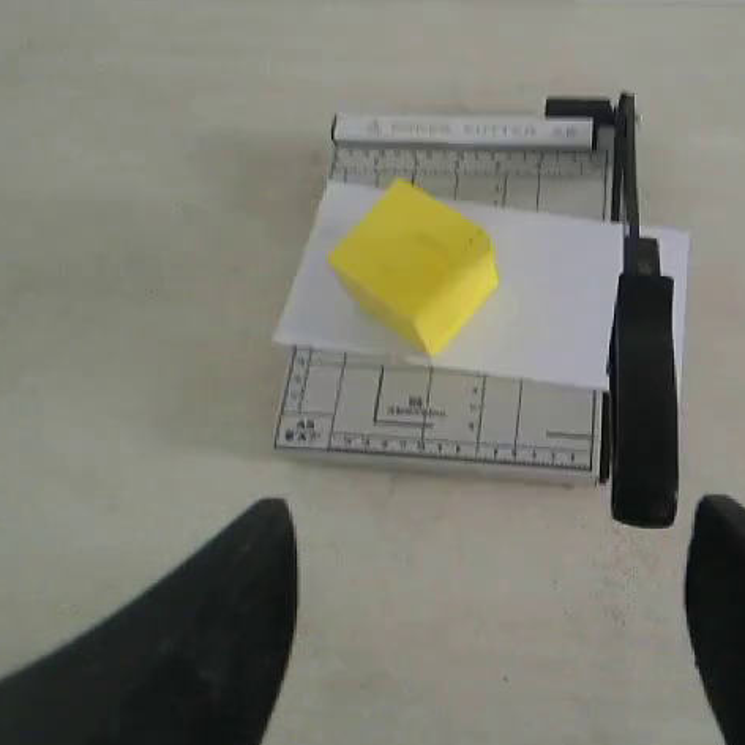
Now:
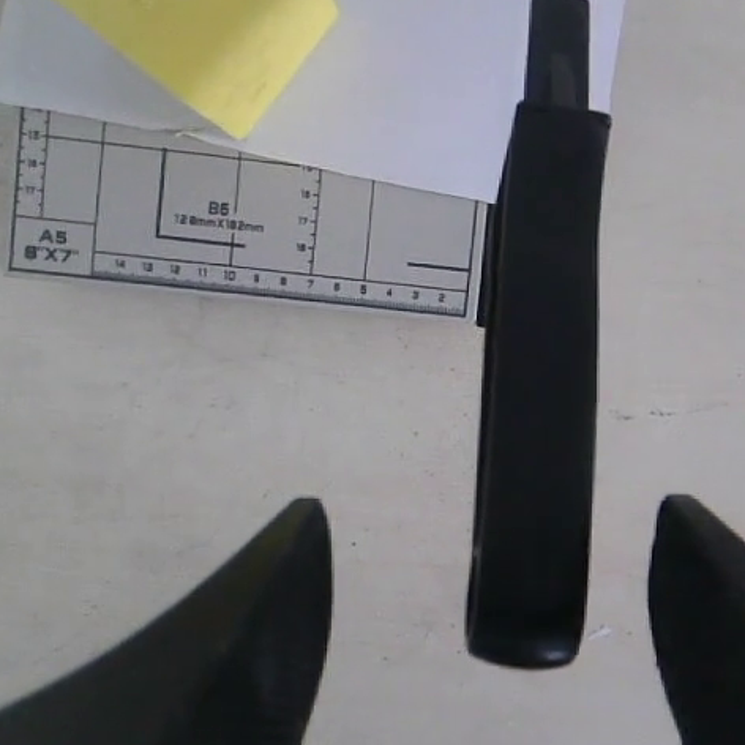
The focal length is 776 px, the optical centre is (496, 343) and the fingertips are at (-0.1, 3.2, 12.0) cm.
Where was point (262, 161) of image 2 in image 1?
[446, 373]
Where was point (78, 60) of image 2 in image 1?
[333, 316]
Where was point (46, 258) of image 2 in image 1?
[299, 438]
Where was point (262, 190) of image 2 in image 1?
[446, 389]
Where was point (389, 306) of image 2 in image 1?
[534, 464]
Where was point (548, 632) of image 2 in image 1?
[655, 500]
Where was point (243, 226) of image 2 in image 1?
[432, 413]
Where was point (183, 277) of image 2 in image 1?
[390, 447]
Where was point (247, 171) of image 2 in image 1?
[435, 379]
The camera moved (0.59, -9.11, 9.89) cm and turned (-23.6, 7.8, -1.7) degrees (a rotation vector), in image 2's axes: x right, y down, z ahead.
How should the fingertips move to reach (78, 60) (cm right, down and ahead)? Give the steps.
Same point in image 1: (333, 316)
Lens distortion: small
Corrected for the turn = (333, 316) rotated by (23.6, -7.8, 1.7) degrees = (198, -46)
Disparity in x = 198 - 78 = 120 px
Pixels from centre = 198 - 496 = -298 px
Depth = (focal length * move right - pixels from centre * move ahead) / disparity = (776 * 0.59 - (-298) * 9.89) / 120 = (457.84 - (-2947.22)) / 120 = 3405.06 / 120 = 28.4 cm
Right of the camera ~ -15.1 cm
Down from the camera ~ -10.2 cm
Offset = (right, down, depth) - fingertips = (-15.1, -10.2, 28.4) - (-0.1, 3.2, 12.0) = (-15.0, -13.4, 16.4) cm
Between the fingers? no
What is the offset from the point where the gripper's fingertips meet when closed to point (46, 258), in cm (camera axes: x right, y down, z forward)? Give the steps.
Same point in image 1: (299, 438)
Lens distortion: small
Corrected for the turn = (299, 438) rotated by (23.6, -7.8, 1.7) degrees = (172, 99)
Disparity in y = 99 - 258 = -159 px
Pixels from centre = 99 - 343 = -244 px
Depth = (focal length * move down - pixels from centre * move ahead) / disparity = (776 * (-9.11) - (-244) * 9.89) / (-159) = (-7069.36 - (-2413.16)) / (-159) = -4656.2 / (-159) = 29.3 cm
Right of the camera ~ -16.8 cm
Down from the camera ~ -3.2 cm
Offset = (right, down, depth) - fingertips = (-16.8, -3.2, 29.3) - (-0.1, 3.2, 12.0) = (-16.7, -6.4, 17.3) cm
Between the fingers? no
